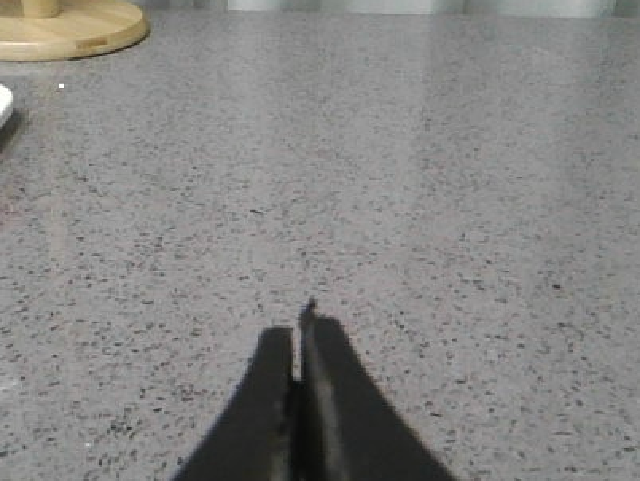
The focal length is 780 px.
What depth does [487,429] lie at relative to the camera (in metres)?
0.238

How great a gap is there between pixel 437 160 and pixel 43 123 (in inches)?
8.25

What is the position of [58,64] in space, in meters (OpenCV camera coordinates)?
(-0.170, -0.114, 0.496)

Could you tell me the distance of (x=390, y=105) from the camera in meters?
0.465

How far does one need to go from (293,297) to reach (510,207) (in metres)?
0.124

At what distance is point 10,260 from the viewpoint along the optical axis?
0.977 feet

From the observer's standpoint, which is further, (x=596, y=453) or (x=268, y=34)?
(x=268, y=34)

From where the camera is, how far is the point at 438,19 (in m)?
0.648

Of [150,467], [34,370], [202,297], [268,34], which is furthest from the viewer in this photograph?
[268,34]

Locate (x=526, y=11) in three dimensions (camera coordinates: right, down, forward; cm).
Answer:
(17.8, -19.7, 67.1)

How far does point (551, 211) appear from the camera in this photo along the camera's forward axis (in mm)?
359

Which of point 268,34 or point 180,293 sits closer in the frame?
point 180,293

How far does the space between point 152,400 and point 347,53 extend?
371 mm

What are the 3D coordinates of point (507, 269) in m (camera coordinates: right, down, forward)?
(0.073, 0.011, 0.313)

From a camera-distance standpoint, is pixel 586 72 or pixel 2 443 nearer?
pixel 2 443

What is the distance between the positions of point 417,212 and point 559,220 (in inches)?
2.44

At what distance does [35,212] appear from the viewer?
1.083 ft

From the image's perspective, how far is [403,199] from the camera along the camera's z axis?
36.0 cm

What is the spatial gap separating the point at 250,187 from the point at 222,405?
0.144 m

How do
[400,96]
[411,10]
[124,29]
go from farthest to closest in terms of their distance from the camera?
[411,10], [124,29], [400,96]

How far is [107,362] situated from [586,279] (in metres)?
0.182

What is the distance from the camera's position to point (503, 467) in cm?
22.6

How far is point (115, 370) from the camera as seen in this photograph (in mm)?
249
